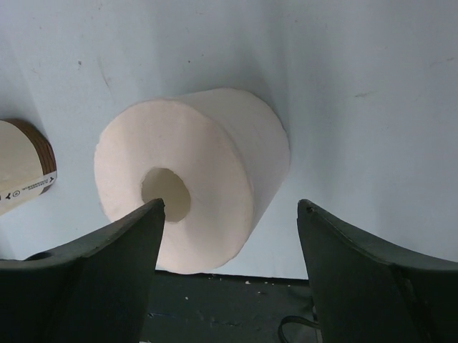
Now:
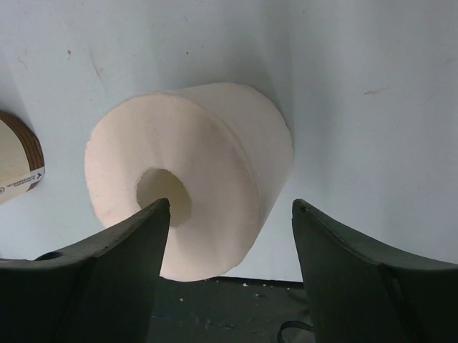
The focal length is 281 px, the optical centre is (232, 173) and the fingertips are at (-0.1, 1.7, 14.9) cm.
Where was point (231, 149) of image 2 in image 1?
[228, 150]
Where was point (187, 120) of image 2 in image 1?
[186, 123]
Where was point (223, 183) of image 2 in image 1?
[220, 181]
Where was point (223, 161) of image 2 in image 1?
[220, 161]
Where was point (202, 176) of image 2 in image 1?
[201, 174]
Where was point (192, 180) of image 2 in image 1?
[192, 178]
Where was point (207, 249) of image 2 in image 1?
[207, 241]
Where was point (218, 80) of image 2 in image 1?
[217, 86]
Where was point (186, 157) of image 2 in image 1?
[186, 157]
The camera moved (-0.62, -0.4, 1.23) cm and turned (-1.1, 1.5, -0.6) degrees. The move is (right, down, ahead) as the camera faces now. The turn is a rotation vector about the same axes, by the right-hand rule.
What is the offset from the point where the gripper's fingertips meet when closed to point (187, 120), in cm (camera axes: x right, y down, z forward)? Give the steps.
Same point in image 1: (186, 123)
Lens distortion: small
With the camera's turn undone = (186, 123) rotated by (1.1, -1.5, 0.6) degrees = (179, 117)
Disparity in x = 179 − 187 = -8 px, too small to triangulate
Depth by eye ≈ 13.3 cm
Right of the camera = (x − centre x) × depth / focal length = (187 − 232) × 13.3 / 281 = -2.1 cm
Down from the camera = (y − centre y) × depth / focal length = (120 − 173) × 13.3 / 281 = -2.5 cm
Offset = (right, down, depth) − fingertips = (-2.1, -2.5, 13.3) − (-0.1, 1.7, 14.9) = (-2.0, -4.2, -1.6) cm
Between the fingers? no
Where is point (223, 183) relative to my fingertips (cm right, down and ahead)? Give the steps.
Same point in image 1: (220, 181)
Lens distortion: small, but the point shifts too little to triangulate reliably
Depth by eye ≈ 13.9 cm
Right of the camera = (x − centre x) × depth / focal length = (223 − 232) × 13.9 / 281 = -0.4 cm
Down from the camera = (y − centre y) × depth / focal length = (183 − 173) × 13.9 / 281 = 0.5 cm
Offset = (right, down, depth) − fingertips = (-0.4, 0.5, 13.9) − (-0.1, 1.7, 14.9) = (-0.3, -1.2, -1.0) cm
Between the fingers? maybe
